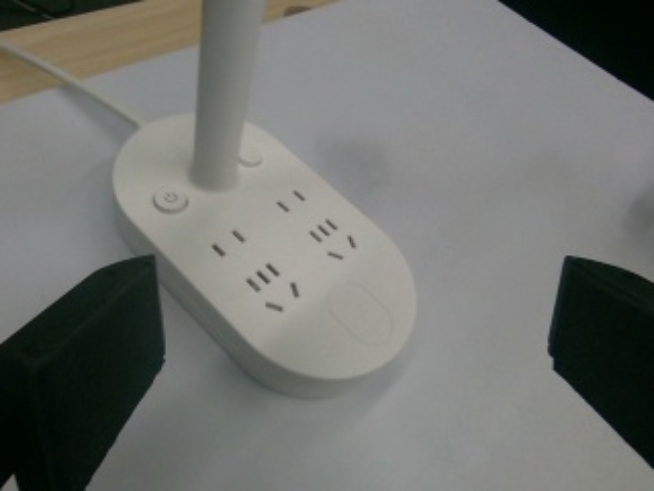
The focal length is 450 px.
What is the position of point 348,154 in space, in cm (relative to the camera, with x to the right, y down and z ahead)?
(1.5, -6.5, 31.8)

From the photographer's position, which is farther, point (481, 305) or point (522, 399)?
point (481, 305)

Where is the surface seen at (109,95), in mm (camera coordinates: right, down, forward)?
(-143, -98, 285)

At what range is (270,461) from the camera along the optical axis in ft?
0.64

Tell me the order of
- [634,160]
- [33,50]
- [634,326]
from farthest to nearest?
[634,160]
[33,50]
[634,326]

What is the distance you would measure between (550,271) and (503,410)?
11.6 centimetres

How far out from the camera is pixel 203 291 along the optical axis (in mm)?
195

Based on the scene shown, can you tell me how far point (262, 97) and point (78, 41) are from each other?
15.2 centimetres

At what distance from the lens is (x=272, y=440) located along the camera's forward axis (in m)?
0.20

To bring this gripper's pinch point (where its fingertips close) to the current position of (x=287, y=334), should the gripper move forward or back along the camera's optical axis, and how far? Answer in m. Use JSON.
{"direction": "forward", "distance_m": 0.081}

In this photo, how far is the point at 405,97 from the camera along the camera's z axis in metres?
0.38

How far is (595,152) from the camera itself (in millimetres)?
410

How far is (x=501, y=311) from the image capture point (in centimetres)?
27.8

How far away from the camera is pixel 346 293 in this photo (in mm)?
214

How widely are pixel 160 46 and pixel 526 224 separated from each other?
0.32 meters

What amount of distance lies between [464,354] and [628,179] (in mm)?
271

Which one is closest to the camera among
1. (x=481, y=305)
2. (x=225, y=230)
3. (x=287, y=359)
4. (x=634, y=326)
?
(x=634, y=326)

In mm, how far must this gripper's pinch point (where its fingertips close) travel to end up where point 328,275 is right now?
103

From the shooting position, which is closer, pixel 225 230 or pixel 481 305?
pixel 225 230

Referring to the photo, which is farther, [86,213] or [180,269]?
[86,213]

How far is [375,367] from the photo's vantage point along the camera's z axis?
0.20 metres

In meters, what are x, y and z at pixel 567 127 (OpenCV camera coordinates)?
(0.225, -0.111, 0.421)

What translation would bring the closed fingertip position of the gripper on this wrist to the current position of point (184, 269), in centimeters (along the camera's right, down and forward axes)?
(-7.1, 0.3, 8.5)

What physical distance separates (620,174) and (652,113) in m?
0.15

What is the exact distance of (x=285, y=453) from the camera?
198 mm

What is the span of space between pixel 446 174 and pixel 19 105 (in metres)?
0.29

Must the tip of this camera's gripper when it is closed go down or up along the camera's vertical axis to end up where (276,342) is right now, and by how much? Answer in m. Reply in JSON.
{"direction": "down", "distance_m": 0.034}
